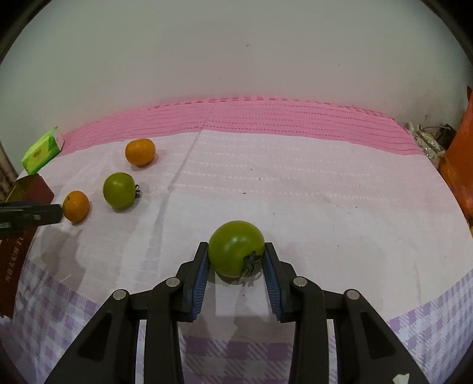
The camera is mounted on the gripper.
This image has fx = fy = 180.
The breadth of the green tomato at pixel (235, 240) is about 1.2 inches.
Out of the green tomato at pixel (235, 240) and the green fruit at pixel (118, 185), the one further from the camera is the green fruit.
